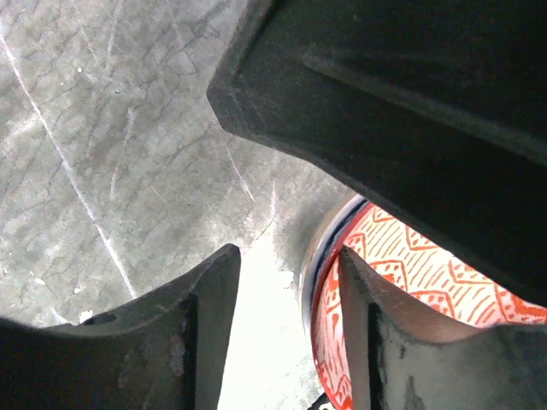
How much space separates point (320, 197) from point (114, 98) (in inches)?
4.64

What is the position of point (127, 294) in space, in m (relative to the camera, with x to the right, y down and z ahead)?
(-0.076, 0.047, 0.200)

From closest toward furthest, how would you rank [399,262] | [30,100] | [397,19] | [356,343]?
[397,19]
[356,343]
[399,262]
[30,100]

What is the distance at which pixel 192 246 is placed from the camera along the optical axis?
0.663ft

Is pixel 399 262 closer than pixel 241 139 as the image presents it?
Yes

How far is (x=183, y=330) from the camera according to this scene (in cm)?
8.2

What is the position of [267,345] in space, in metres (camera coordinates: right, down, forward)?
(-0.003, 0.082, 0.217)

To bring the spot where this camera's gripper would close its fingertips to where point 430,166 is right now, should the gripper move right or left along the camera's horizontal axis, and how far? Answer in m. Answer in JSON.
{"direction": "right", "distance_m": 0.019}

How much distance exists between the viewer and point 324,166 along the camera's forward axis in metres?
0.073

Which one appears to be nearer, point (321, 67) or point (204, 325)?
point (321, 67)

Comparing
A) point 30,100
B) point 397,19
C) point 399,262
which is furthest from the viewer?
point 30,100

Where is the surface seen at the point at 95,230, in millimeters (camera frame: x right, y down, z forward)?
(-90, 13, 193)

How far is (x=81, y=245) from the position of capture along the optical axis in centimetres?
19.3

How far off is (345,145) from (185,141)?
0.464 ft

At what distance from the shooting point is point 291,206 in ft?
0.682

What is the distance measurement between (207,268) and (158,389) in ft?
0.152

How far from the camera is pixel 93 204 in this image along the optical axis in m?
0.192

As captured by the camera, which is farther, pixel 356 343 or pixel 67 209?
pixel 67 209

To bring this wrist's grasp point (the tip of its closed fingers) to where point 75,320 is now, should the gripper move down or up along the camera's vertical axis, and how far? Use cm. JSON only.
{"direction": "down", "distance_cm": 4.2}

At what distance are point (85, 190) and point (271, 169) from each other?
94 mm

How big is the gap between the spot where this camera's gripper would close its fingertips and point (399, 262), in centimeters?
5.0

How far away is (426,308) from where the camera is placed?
0.083 metres

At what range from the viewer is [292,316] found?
8.55 inches

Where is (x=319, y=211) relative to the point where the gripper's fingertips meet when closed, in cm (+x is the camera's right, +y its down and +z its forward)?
(2.1, -1.5, 6.2)

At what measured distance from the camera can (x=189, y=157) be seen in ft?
0.643

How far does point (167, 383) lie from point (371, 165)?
0.057 m
